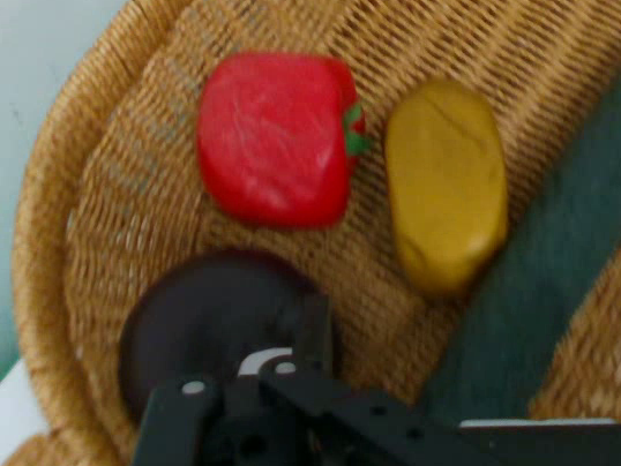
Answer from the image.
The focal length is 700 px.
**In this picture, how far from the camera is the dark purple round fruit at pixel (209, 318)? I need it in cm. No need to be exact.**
approx. 25 cm

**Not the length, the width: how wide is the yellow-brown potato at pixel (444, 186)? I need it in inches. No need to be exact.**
approx. 2 in

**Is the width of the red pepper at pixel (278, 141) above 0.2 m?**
no

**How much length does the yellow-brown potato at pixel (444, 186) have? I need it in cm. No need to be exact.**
approx. 9 cm

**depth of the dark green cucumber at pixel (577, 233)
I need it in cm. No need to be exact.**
approx. 28 cm

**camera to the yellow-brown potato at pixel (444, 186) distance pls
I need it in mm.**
approx. 274 mm

